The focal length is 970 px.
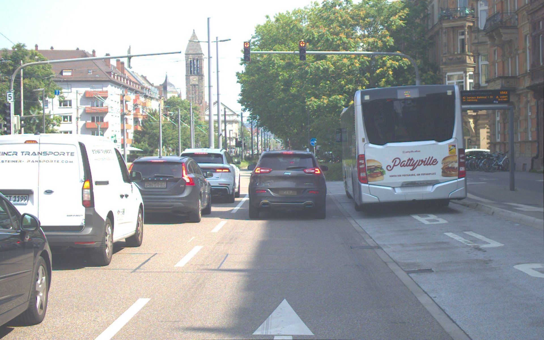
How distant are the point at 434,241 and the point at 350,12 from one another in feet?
212

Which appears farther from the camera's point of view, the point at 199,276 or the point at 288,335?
the point at 199,276

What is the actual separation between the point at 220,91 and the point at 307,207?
3925 centimetres

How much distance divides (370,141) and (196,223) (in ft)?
14.7

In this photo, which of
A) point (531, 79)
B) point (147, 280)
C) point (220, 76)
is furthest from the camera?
point (220, 76)

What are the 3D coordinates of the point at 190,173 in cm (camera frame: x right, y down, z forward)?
(-173, 14, 2100)

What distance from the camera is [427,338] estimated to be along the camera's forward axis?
8.26m

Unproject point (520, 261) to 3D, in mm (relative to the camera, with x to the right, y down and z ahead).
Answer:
(3369, 1274, 13046)

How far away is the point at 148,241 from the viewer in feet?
53.4

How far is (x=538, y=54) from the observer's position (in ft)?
175

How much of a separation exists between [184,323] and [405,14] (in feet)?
236

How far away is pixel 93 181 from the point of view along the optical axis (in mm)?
12746

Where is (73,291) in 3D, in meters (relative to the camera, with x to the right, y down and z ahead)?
(-2.21, 1.40, 10.89)

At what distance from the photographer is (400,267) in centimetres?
1342

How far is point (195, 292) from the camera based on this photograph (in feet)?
35.5

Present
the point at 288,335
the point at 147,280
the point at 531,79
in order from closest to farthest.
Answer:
the point at 288,335 < the point at 147,280 < the point at 531,79

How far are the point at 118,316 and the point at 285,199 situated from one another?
13.2m

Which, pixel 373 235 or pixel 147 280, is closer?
pixel 147 280

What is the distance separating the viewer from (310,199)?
2223 cm

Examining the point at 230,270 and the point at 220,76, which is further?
the point at 220,76

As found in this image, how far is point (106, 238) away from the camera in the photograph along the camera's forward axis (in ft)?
41.8

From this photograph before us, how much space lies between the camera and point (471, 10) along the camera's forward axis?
3041 inches

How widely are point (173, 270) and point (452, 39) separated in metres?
67.1
